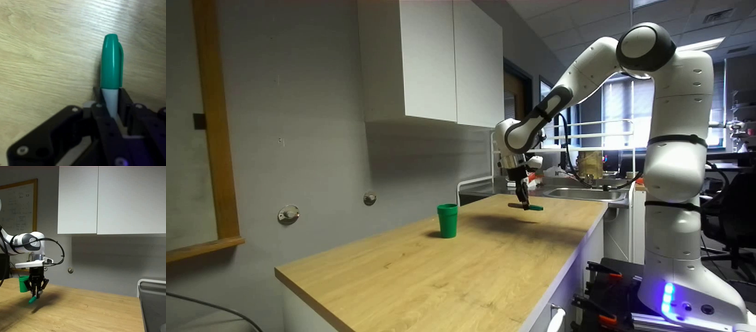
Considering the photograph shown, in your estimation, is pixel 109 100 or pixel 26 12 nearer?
pixel 109 100

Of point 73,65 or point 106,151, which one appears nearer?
point 106,151

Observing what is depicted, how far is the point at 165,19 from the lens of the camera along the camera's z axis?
20.8 centimetres

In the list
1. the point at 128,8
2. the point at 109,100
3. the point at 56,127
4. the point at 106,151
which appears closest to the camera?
the point at 106,151

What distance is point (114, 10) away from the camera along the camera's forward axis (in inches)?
8.27

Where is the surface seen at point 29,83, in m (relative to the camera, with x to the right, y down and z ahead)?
(-0.074, 0.000, 0.229)

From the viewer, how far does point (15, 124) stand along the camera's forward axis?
239mm

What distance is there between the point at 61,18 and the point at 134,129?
16.1cm

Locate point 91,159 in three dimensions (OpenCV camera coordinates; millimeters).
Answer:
(4, 36, 81)

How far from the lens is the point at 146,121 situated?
0.104m

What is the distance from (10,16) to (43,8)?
46 millimetres

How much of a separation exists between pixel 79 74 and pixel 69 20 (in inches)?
2.75

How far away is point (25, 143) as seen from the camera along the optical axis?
8.6 cm

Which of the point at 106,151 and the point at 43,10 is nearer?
the point at 106,151

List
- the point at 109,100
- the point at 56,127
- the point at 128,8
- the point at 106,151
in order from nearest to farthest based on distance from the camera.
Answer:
the point at 106,151
the point at 56,127
the point at 109,100
the point at 128,8

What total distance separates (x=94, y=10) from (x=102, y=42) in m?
0.041

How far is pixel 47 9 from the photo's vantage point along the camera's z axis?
0.215m

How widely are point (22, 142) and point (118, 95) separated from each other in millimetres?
103

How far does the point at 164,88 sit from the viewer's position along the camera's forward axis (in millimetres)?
219

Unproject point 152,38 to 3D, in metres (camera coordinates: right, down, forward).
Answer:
(0.085, -0.055, 0.212)

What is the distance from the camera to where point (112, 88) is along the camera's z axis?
0.157 m

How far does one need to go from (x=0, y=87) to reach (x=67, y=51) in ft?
0.354

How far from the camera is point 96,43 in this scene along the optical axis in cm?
21.6
